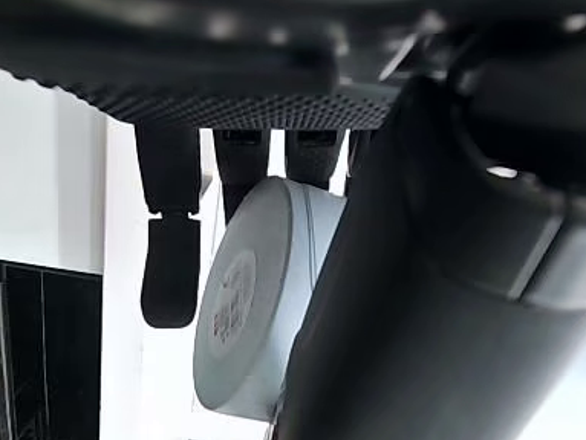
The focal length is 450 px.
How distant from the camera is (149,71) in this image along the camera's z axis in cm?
5.5

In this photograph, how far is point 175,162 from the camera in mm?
128

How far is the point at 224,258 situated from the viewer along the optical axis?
0.422 feet

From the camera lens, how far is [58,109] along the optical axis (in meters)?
0.371

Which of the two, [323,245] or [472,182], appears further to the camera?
[323,245]

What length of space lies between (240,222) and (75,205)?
1.056 ft

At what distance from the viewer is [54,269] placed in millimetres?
413

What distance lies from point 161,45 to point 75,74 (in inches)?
0.56

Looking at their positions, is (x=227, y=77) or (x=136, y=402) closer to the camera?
(x=227, y=77)

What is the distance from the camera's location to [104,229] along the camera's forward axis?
39.8 centimetres

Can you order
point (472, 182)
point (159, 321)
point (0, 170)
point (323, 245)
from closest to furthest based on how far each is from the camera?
point (472, 182)
point (323, 245)
point (159, 321)
point (0, 170)

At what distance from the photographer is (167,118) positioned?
88 mm

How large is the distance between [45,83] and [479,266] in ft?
0.190

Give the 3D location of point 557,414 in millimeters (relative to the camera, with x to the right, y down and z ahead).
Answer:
(68, 50, 115)

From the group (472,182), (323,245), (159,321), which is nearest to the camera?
(472,182)

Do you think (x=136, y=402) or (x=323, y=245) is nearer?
(x=323, y=245)

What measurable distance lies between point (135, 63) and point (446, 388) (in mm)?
51

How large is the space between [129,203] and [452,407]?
337 millimetres

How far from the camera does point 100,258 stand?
406 mm

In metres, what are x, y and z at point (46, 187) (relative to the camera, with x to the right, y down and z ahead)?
(-0.212, -0.028, 0.390)

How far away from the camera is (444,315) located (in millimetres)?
46

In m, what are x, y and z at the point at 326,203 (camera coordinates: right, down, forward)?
(0.008, -0.004, 0.105)
